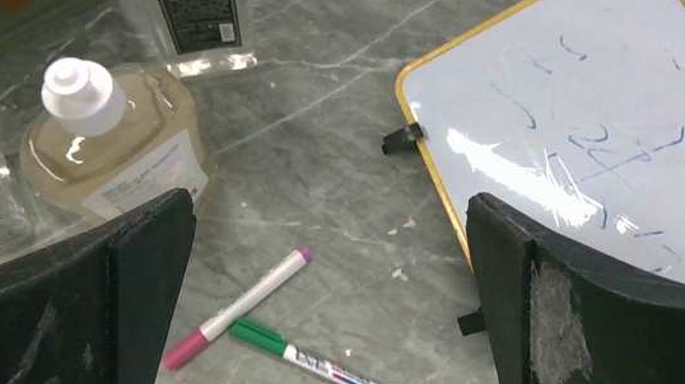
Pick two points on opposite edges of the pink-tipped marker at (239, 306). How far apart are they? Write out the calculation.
Actual size ≈ 12.2 cm
Edge pixels: (166, 365), (310, 251)
Size in the image = √((310 - 166)² + (365 - 251)²) = 184 px
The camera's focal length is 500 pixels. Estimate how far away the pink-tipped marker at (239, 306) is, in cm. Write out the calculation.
Depth = focal length · actual size / size in the image = 500 · 12.2 / 184 = 33.2 cm
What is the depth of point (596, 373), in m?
0.08
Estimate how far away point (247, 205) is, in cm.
39.0
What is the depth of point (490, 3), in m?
0.50
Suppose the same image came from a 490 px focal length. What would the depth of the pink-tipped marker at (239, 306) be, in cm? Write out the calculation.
Depth = focal length · actual size / size in the image = 490 · 12.2 / 184 = 32.5 cm
